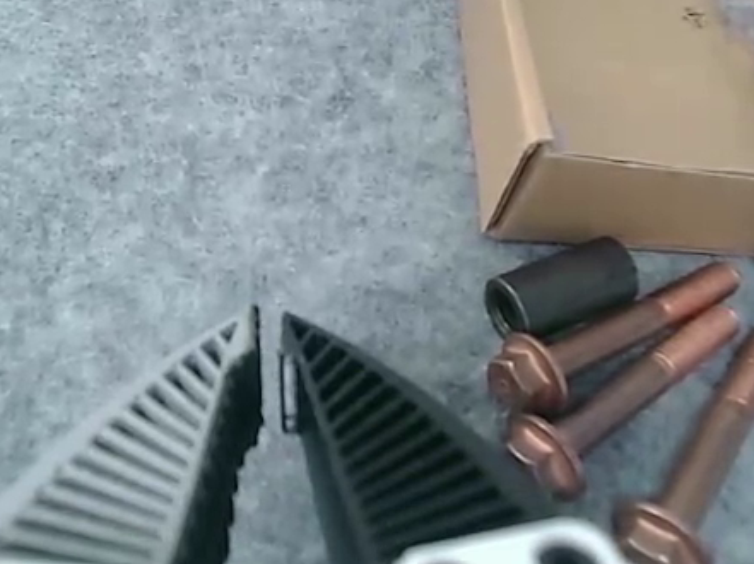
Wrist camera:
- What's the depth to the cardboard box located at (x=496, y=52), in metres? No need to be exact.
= 0.18
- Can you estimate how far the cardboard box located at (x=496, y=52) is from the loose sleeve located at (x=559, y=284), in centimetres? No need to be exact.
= 6
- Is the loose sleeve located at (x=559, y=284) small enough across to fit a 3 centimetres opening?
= yes
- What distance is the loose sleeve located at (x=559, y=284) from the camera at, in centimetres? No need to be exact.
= 17
